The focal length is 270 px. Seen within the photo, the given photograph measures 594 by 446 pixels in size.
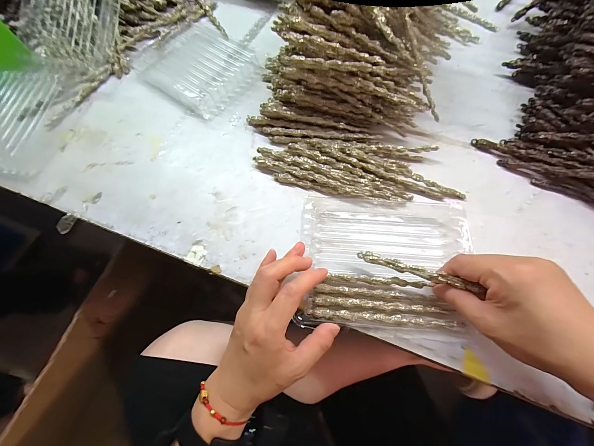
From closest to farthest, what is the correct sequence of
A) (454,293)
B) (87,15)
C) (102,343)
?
(454,293) → (87,15) → (102,343)

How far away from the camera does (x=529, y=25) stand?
434 millimetres

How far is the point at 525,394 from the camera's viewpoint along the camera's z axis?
24.4cm

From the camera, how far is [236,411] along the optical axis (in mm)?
243

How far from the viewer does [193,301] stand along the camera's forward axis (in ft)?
2.470

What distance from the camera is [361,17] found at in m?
0.296

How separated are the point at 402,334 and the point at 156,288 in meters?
0.586

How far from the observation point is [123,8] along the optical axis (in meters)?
0.447

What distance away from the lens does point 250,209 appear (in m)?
0.334

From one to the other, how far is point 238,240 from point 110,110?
311 mm

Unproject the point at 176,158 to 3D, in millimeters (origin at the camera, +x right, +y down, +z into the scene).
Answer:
(-169, -90, 373)

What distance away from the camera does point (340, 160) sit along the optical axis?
0.338 metres

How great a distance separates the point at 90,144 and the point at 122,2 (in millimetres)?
258

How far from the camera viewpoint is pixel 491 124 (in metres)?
0.375

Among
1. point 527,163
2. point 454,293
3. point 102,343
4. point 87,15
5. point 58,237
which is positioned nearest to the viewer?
point 454,293

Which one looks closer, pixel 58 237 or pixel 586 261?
pixel 586 261

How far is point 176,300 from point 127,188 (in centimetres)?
44.4

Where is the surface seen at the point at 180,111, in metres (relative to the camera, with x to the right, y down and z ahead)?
(-0.178, -0.170, 0.404)

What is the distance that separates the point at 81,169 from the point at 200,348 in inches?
11.48

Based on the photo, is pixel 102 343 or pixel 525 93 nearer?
pixel 525 93

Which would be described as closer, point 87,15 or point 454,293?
point 454,293

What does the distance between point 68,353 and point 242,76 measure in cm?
57.7

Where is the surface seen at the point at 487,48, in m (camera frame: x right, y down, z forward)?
(0.311, -0.285, 0.432)
